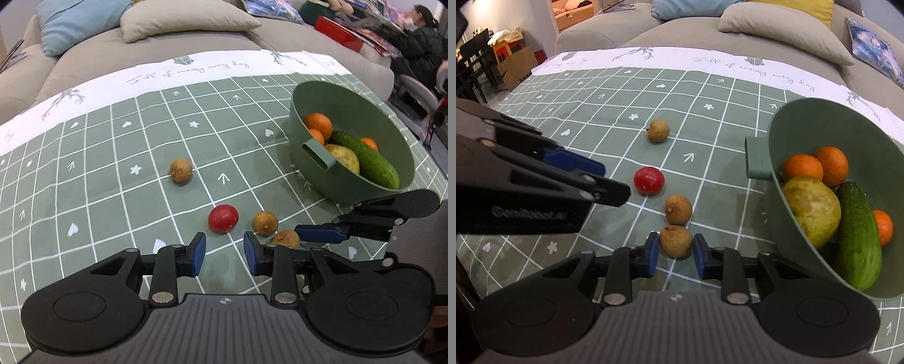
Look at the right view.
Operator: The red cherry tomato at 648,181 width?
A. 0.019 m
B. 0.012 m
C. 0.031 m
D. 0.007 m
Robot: C
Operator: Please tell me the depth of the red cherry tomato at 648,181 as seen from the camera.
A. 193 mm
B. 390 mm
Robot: A
